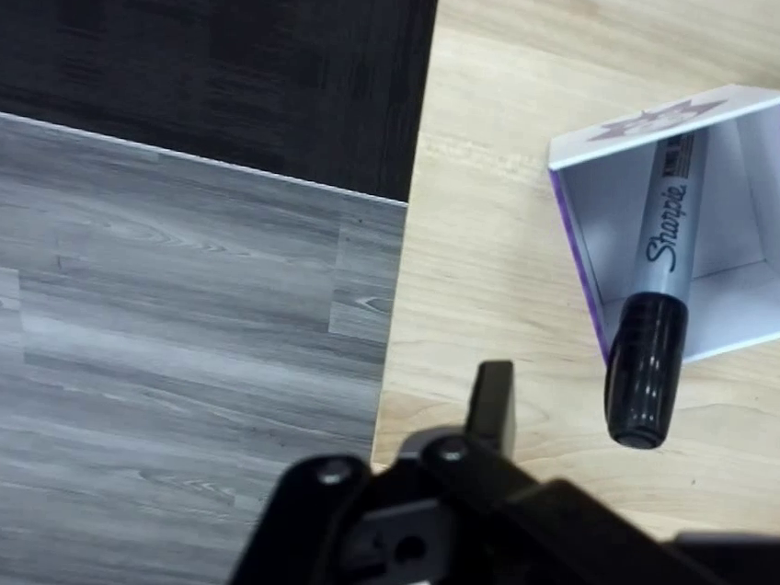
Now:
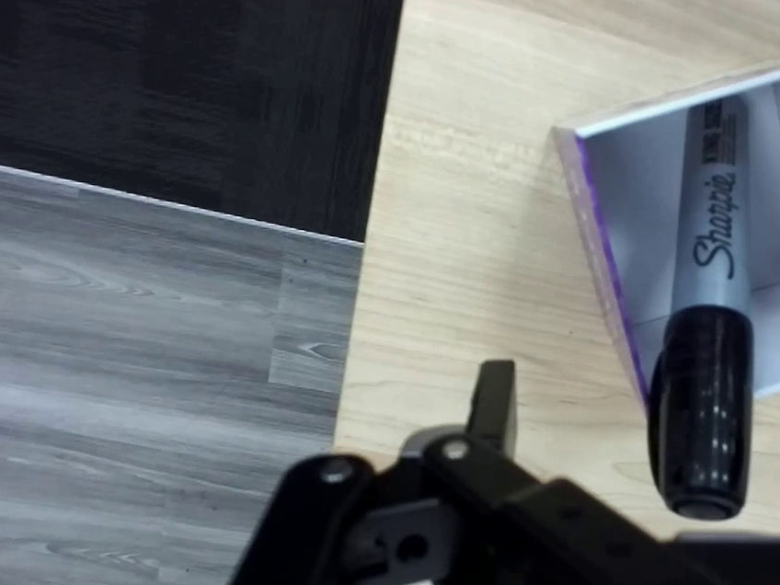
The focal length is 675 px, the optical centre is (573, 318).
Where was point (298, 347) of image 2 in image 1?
[355, 300]
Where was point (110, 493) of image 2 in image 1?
[192, 428]
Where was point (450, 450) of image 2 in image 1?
on the gripper
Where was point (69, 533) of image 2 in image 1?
[158, 463]
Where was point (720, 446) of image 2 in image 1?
[650, 394]
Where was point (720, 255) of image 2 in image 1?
[666, 253]
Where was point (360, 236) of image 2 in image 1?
[409, 198]
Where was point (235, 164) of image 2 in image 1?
[295, 129]
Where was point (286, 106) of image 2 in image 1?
[341, 74]
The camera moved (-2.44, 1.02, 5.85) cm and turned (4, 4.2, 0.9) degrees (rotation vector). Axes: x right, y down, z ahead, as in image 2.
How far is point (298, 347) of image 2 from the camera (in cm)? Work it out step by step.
Match in image 1: (355, 300)
Lens distortion: small
Corrected for the turn = (355, 300) rotated by (-4, -4.2, -0.9) degrees = (299, 351)
Disparity in y = 351 − 347 = 4 px, too small to triangulate
Depth ≈ 111.3 cm
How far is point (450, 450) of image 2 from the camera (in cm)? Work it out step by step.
Match in image 1: it moves with the camera, so can't triangulate
Depth ≈ 11.4 cm
